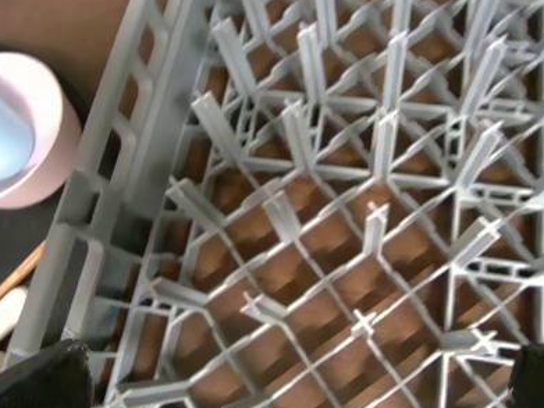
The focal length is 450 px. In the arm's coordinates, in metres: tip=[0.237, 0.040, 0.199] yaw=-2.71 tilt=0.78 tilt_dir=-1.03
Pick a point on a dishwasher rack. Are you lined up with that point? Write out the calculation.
Dishwasher rack: pixel (419, 201)
Where the gripper would land if lowered vertically: (337, 365)
Gap right in the picture ≈ 0.059 m
Gap up in the picture ≈ 0.106 m
Picture right, in the arm's axes = (cos(yaw), sin(yaw)) = (cos(-2.71), sin(-2.71)) = (-0.908, -0.418)
Picture up, in the arm's axes = (-sin(yaw), cos(yaw)) = (0.418, -0.908)
Move = gap right · picture right + gap up · picture up = 0.059 · (-0.908, -0.418) + 0.106 · (0.418, -0.908) = (-0.009, -0.121) m
Goal = tip + move = (0.237, 0.040) + (-0.009, -0.121) = (0.228, -0.081) m
Length of the move = √((-0.009)² + (-0.121)²) = 0.121 m
Lined up (within 0.02 m)? 0.121 ≥ 0.02, so no
